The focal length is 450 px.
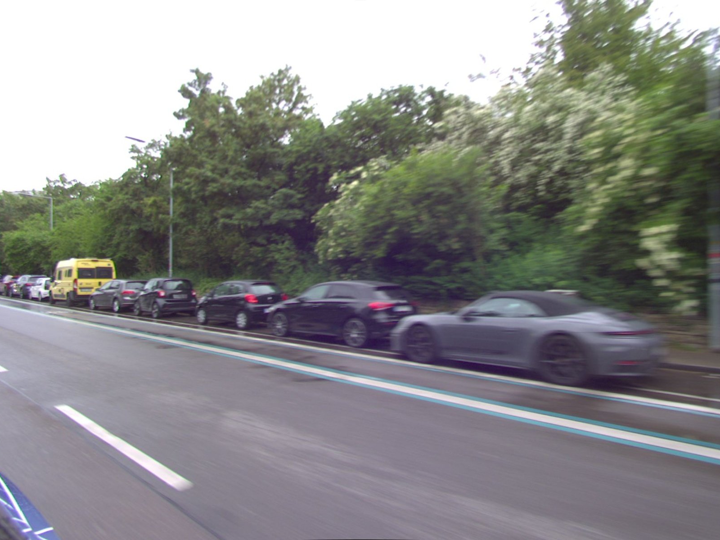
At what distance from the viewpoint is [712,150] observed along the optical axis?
25.1 feet

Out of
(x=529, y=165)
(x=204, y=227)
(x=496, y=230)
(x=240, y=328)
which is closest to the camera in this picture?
(x=496, y=230)

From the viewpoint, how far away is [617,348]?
5.89m

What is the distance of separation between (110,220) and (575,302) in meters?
32.4

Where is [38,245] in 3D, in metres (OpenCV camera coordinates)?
(-26.07, -1.99, 36.64)

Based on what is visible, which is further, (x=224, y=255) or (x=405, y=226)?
(x=224, y=255)

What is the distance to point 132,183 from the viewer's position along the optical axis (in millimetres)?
27981

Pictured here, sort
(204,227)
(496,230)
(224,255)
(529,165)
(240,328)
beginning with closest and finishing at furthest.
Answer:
(496,230) → (240,328) → (529,165) → (204,227) → (224,255)

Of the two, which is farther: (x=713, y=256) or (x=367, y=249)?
(x=367, y=249)

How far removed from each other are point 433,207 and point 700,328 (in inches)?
252

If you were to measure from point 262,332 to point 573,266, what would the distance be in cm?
817

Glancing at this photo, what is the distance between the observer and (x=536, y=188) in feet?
47.1

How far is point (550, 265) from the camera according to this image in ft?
36.3

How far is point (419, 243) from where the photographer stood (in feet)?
49.0

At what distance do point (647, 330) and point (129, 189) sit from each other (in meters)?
30.3

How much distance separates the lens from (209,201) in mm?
20184

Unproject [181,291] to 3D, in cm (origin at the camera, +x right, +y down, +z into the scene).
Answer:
(-694, 80, 1751)

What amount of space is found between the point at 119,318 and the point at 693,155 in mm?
17252

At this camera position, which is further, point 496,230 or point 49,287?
point 49,287

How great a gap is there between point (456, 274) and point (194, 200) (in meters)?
15.9

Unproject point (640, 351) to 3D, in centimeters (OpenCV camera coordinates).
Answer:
(370, 104, 590)

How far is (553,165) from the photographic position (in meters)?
14.3

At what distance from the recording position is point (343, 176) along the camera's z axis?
1673cm
